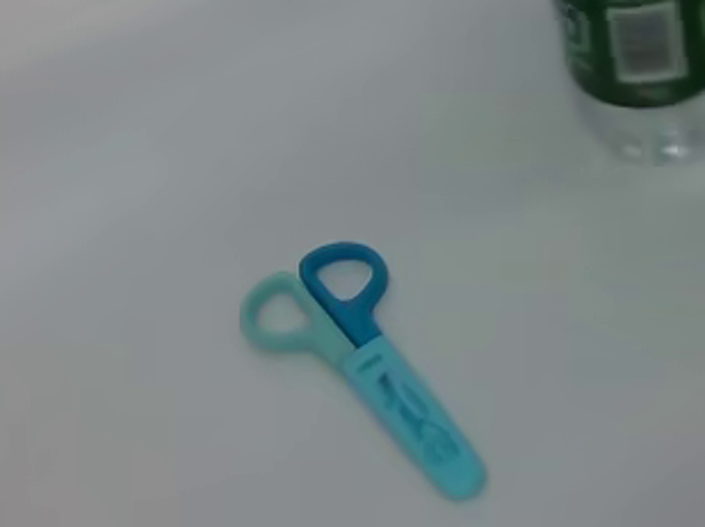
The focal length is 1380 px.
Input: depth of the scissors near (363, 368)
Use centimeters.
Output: About 43 cm
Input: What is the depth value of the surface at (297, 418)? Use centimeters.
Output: About 43 cm
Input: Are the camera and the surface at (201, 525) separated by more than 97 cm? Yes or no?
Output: No
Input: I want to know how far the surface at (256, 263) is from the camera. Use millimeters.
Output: About 493 mm
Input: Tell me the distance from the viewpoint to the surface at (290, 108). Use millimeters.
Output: About 555 mm
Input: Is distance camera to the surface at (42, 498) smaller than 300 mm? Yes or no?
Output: No
